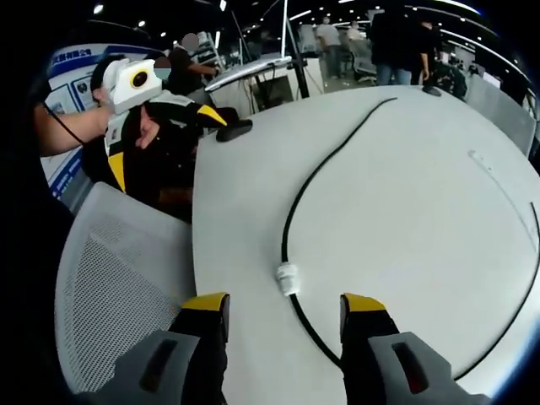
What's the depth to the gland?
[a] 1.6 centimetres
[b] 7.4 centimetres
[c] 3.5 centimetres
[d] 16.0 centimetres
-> [d]
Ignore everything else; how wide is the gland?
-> 2.0 centimetres
